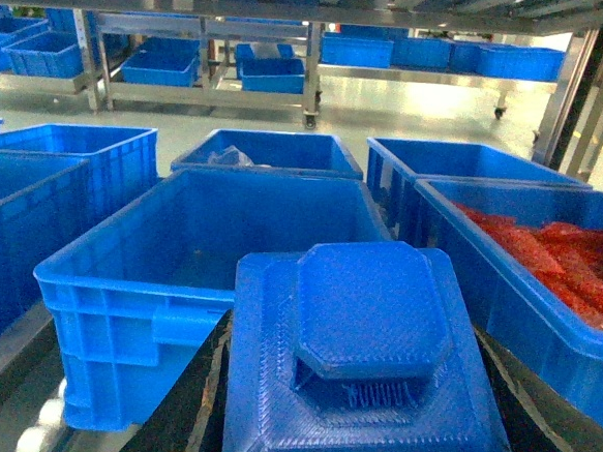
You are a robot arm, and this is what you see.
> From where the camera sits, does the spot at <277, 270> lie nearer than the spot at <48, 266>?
Yes.
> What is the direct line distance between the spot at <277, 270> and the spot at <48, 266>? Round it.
Around 34 cm.
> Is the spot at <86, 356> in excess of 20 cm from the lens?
Yes.
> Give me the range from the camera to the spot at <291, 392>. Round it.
Around 6 cm.
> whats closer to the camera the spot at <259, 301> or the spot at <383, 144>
The spot at <259, 301>.
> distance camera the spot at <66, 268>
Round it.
Around 37 cm.
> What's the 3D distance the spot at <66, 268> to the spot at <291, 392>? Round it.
Around 37 cm.
